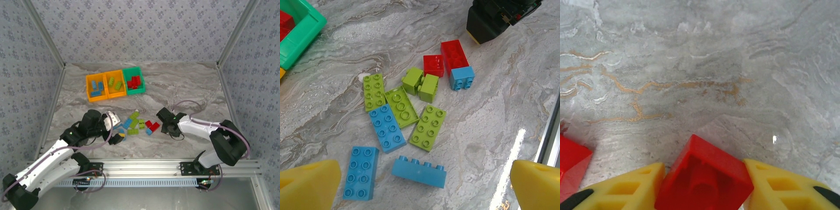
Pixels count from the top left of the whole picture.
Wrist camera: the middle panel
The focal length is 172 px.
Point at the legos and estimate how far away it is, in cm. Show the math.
Location: (387, 128)
Opposite edges: (376, 133), (397, 123)
Span in pixels = √((397 - 376)² + (133 - 123)²) = 23 px
Real span ≈ 3.1 cm
Distance = focal length × real span / span in pixels = 172 × 3.1 / 23 = 23.2 cm
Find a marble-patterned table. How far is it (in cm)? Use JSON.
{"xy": [507, 87], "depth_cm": 28.1}
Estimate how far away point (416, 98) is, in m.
0.28
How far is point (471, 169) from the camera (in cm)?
23.1
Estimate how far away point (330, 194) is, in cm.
8.6
